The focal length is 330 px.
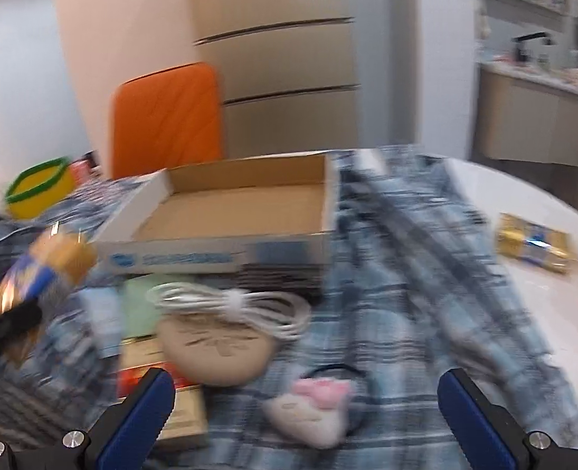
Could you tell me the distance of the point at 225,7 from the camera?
0.871 m

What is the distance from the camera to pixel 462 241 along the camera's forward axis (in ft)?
0.873

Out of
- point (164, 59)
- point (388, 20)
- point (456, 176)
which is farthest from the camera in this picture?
point (164, 59)

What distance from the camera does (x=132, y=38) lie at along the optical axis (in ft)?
4.336

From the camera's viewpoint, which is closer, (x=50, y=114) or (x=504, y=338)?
(x=504, y=338)

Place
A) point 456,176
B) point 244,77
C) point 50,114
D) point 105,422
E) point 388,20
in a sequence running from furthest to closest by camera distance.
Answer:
point 50,114 > point 388,20 > point 244,77 > point 456,176 > point 105,422

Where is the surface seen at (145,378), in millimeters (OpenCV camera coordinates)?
(-48, 45, 90)

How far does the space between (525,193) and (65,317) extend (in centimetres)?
59.7

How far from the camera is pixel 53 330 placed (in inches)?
10.51

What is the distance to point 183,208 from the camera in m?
0.412

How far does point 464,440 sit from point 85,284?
391mm

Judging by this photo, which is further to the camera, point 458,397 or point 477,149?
point 477,149

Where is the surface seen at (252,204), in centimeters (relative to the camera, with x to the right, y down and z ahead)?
(-4.5, -3.8, 39.7)

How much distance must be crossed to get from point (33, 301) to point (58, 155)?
11.557ft

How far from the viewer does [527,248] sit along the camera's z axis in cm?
25.9

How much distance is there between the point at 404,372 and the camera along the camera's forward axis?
0.637 ft

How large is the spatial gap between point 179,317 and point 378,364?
14.5cm

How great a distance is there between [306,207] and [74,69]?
1857 mm

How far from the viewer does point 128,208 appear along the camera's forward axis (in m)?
0.365

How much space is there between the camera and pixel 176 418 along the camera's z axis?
17.0cm

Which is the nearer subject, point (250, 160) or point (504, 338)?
point (504, 338)

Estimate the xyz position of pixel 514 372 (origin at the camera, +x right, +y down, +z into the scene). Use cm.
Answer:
(13.6, 7.8, 14.7)

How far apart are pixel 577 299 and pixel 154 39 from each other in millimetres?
1825
